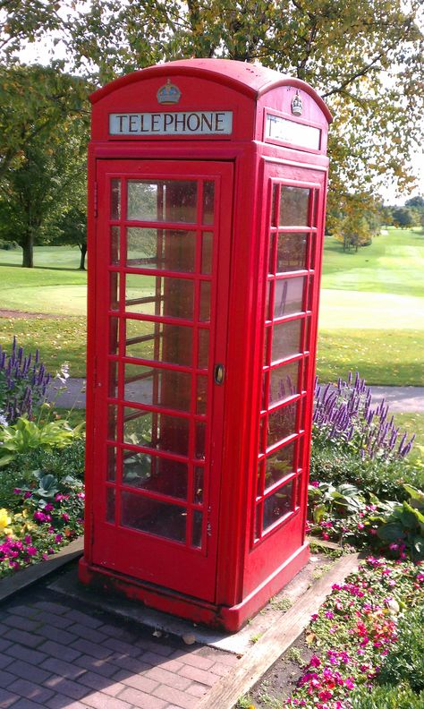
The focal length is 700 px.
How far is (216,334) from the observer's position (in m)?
3.51

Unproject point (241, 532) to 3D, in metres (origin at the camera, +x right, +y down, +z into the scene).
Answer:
(0.16, 0.94, 3.68)

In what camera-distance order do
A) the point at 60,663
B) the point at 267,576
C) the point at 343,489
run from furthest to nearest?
the point at 343,489 > the point at 267,576 > the point at 60,663

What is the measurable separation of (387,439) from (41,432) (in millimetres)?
3149

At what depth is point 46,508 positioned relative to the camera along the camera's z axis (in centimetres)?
478

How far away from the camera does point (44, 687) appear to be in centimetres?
325

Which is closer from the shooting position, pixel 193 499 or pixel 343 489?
pixel 193 499

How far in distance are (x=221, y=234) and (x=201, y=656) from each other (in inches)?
83.3

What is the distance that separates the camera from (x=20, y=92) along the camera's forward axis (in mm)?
10500

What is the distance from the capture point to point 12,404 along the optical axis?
643 centimetres

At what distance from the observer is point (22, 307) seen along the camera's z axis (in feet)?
63.0

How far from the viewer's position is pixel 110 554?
4.04 meters

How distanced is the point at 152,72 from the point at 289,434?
2126 millimetres

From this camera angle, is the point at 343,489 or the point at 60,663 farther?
the point at 343,489

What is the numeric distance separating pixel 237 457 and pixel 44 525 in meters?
1.78

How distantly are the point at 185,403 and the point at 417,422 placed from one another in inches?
244

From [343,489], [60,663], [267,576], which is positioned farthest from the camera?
[343,489]

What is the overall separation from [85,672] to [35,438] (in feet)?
8.64

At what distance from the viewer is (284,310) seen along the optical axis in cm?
386

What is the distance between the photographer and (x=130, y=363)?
382cm

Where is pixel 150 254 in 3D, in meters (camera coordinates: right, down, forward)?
(-0.33, -0.53, 3.71)

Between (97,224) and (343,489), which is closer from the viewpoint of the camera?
(97,224)

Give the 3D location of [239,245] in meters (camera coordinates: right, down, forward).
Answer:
(0.13, -0.53, 3.38)
